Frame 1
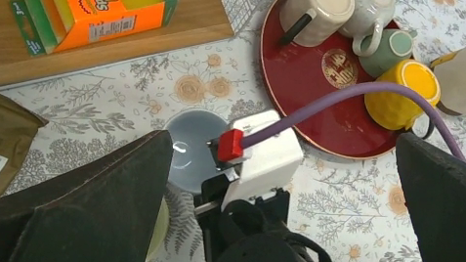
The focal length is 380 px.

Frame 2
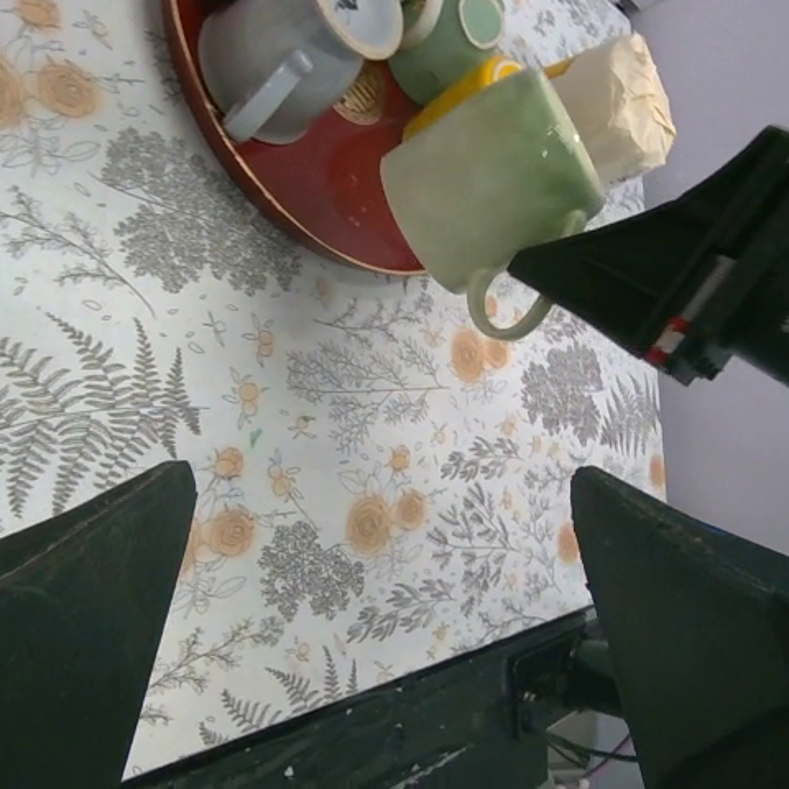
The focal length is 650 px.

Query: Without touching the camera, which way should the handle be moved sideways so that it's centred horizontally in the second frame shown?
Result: Right
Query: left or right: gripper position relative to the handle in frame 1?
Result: Left
